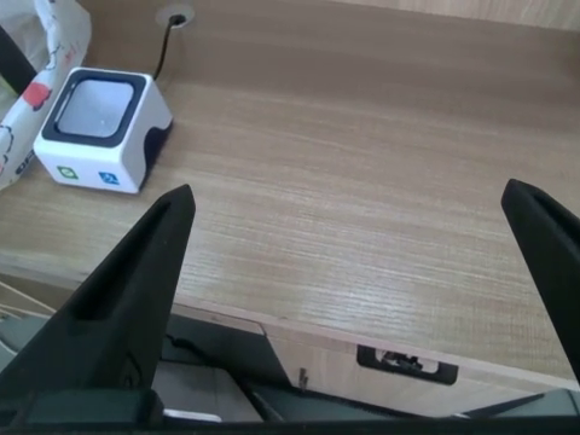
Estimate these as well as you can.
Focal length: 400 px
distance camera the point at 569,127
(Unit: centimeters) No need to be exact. about 43 centimeters
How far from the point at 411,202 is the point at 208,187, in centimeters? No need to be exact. about 21 centimeters
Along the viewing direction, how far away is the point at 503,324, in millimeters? about 333 millimeters
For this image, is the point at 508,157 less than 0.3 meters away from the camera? nope
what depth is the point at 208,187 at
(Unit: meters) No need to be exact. about 0.42 meters
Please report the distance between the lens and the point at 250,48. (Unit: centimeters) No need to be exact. about 54 centimeters
